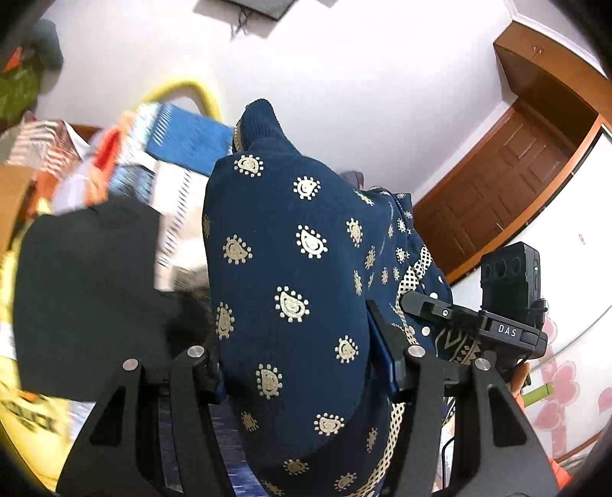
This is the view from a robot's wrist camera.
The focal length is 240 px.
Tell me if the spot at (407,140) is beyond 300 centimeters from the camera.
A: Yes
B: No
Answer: B
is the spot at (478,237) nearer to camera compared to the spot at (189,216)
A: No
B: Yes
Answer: A
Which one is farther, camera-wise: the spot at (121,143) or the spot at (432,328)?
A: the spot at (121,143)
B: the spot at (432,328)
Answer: A
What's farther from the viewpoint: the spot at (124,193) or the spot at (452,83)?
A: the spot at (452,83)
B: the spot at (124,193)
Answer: A
